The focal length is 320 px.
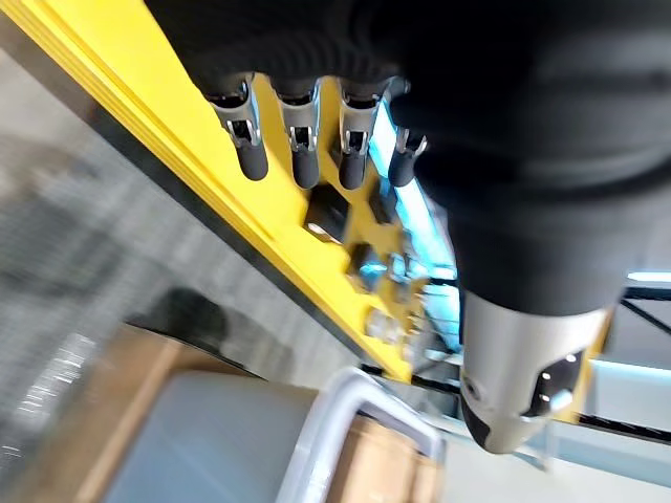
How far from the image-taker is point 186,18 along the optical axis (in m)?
0.07

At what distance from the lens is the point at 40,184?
17.32 inches

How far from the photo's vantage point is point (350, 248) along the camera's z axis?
2.413ft

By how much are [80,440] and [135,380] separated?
0.325 ft

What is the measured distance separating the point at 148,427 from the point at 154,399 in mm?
34

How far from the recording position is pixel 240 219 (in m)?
0.49

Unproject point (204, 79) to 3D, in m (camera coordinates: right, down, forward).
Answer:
(-0.038, -0.049, 0.086)

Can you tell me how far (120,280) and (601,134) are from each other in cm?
63.0

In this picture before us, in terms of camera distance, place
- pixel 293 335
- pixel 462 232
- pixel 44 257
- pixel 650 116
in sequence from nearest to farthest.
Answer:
1. pixel 650 116
2. pixel 462 232
3. pixel 44 257
4. pixel 293 335

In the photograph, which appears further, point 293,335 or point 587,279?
point 293,335

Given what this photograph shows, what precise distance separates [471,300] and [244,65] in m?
0.08

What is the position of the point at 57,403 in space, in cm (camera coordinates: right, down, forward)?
(-41.2, 20.6, 44.8)

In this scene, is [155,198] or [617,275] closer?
[617,275]

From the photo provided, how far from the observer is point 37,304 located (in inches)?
17.18

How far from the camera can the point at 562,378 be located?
0.09 meters

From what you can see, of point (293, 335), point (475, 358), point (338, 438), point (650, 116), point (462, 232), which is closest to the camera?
point (650, 116)

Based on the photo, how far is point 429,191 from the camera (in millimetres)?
73

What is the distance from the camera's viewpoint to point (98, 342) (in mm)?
493

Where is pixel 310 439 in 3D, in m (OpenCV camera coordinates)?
(-0.029, 0.153, 0.270)

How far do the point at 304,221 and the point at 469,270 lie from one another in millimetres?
538

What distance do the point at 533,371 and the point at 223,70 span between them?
0.11 meters

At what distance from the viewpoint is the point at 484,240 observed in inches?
2.73

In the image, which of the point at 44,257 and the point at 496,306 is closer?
the point at 496,306
